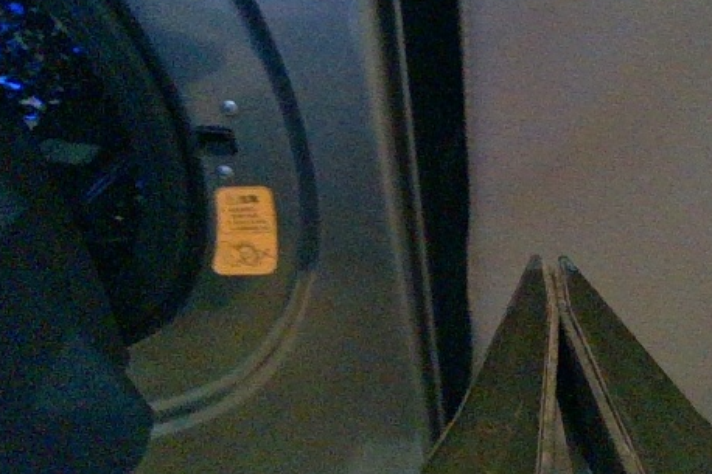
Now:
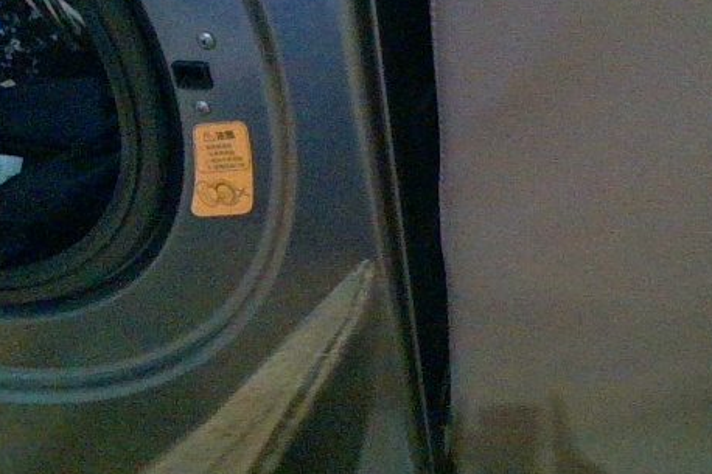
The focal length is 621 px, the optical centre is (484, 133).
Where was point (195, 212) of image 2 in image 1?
[217, 270]
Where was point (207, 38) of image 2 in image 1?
[231, 105]
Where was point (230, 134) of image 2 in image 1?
[254, 198]
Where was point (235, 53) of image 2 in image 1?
[261, 121]
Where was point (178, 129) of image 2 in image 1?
[201, 192]
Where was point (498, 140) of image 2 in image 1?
[532, 208]
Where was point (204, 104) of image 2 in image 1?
[227, 169]
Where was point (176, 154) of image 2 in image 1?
[199, 215]
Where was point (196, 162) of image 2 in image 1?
[219, 223]
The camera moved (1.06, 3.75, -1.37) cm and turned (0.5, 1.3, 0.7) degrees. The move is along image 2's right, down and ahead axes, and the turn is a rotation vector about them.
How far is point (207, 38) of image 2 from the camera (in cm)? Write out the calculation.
Match in image 1: (231, 105)
Lens distortion: small
Corrected for the turn = (231, 105) rotated by (-0.5, -1.3, -0.7) degrees = (214, 113)
Shift in y = 113 − 38 = 75 px
Pixels from centre = 113 − 133 = -20 px
Depth = (focal length × move down − pixels from centre × move ahead) ÷ shift = (621 × 3.75 − (-20) × (-1.37)) ÷ 75 = (2328.75 − 27.4) ÷ 75 = 2301.35 ÷ 75 = 30.7 cm
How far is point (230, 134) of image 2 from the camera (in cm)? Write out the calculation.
Match in image 1: (254, 198)
Lens distortion: small
Corrected for the turn = (254, 198) rotated by (-0.5, -1.3, -0.7) degrees = (238, 207)
Shift in y = 207 − 134 = 73 px
Pixels from centre = 207 − 133 = 74 px
Depth = (focal length × move down − pixels from centre × move ahead) ÷ shift = (621 × 3.75 − 74 × (-1.37)) ÷ 73 = (2328.75 − (-101.38)) ÷ 73 = 2430.13 ÷ 73 = 33.3 cm
